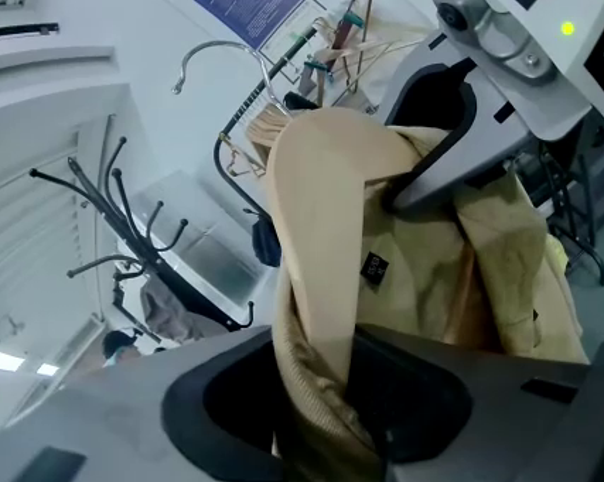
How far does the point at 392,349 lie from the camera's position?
0.081m

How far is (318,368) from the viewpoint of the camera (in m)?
0.091

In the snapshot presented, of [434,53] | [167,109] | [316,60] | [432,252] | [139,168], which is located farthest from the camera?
[139,168]

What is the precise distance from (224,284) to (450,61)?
3.034ft

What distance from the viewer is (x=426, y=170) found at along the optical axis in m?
0.106

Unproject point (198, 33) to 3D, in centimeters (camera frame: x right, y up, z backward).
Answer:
(-46.7, 90.1, -63.4)

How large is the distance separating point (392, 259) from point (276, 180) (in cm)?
10.1

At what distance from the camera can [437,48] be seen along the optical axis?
0.087 metres

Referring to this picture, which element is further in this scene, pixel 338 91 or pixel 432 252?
pixel 338 91

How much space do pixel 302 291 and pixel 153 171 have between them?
1.456 m

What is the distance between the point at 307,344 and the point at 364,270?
6.3 centimetres

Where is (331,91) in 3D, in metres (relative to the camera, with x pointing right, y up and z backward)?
(0.104, 0.529, -0.643)

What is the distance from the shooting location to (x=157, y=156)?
1.058 metres

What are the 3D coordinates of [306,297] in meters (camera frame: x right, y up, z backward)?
(0.002, -0.026, -0.097)

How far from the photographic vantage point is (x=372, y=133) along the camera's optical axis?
0.399 feet

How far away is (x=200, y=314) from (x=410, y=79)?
23.20 inches

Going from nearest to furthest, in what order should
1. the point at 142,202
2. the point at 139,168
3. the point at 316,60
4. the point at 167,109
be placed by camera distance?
the point at 316,60
the point at 142,202
the point at 167,109
the point at 139,168

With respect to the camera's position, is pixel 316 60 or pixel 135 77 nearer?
pixel 316 60

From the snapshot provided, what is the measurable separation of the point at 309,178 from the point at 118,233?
0.577m

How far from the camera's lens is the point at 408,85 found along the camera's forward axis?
0.364 feet

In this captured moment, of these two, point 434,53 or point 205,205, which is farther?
point 205,205

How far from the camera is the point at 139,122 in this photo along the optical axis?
3.168ft

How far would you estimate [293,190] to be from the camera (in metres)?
0.099
